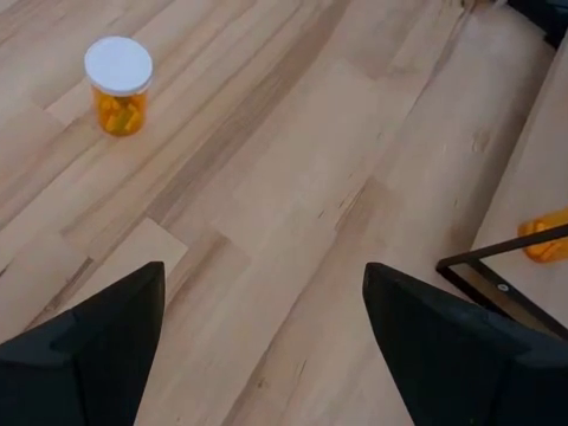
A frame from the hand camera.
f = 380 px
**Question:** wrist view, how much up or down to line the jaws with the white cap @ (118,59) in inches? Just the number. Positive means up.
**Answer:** 2.6

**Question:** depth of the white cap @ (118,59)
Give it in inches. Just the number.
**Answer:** 10.4

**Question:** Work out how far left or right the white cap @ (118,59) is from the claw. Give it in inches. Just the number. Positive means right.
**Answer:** -3.6

